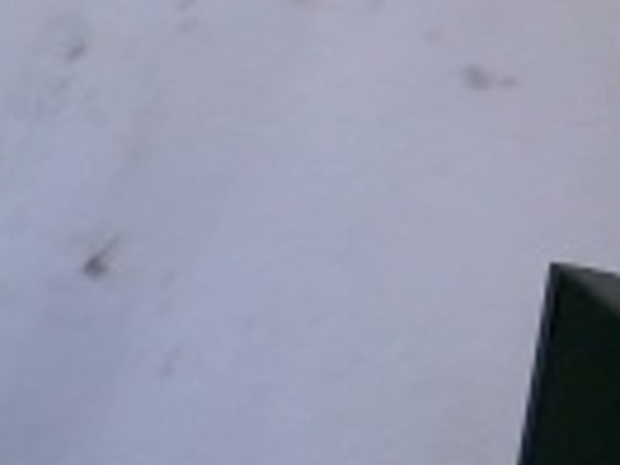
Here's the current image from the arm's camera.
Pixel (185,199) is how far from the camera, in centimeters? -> 34.9 cm.
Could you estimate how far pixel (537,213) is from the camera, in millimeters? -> 363 mm.
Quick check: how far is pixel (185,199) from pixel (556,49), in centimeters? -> 13.5 cm.
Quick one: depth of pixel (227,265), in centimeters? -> 34.7 cm.
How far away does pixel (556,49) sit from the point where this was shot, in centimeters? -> 37.3 cm.
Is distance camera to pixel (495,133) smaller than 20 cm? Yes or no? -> No.
